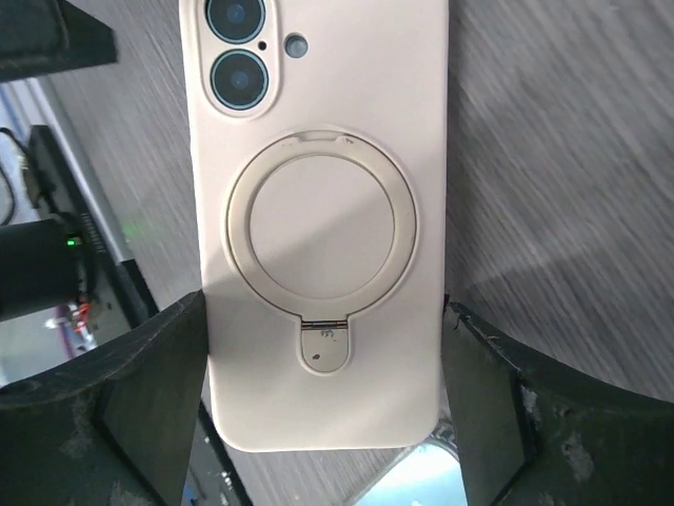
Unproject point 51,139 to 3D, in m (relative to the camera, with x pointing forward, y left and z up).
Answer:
(0.335, 0.212, 0.084)

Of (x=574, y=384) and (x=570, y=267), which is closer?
(x=574, y=384)

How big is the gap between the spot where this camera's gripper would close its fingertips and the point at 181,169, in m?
0.137

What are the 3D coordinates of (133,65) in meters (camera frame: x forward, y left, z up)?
(0.248, 0.112, 0.103)

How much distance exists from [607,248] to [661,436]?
0.085 meters

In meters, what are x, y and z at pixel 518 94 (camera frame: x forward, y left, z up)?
(0.126, -0.051, 0.044)

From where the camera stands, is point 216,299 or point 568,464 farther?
point 216,299

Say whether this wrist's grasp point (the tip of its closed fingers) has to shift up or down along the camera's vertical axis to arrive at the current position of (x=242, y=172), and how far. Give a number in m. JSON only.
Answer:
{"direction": "up", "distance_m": 0.040}

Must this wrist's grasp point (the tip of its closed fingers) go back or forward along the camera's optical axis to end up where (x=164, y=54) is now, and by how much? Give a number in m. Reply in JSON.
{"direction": "forward", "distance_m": 0.078}

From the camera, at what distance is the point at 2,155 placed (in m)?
0.410

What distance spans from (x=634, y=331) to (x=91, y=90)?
31.4 centimetres

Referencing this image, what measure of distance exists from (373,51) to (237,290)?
0.078m

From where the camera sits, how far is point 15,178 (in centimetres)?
39.5

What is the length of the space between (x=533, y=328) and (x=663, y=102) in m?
0.069

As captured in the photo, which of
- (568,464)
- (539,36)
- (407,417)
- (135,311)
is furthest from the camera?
(135,311)

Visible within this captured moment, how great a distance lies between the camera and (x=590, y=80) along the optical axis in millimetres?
115

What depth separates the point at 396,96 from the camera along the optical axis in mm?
127

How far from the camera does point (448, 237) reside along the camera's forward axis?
151 mm

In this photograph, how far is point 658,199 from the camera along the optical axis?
111 millimetres

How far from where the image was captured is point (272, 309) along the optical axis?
0.445ft

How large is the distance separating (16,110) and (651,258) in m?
0.448

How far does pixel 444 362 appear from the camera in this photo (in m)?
0.136

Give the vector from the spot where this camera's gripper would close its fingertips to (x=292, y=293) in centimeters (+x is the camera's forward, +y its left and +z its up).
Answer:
(-1.5, 1.0, 0.5)

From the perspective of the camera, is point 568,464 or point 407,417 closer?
point 568,464

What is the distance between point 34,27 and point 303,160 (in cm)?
10.9

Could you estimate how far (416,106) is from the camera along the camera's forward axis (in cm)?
12.8

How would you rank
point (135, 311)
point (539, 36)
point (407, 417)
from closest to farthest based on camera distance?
1. point (539, 36)
2. point (407, 417)
3. point (135, 311)
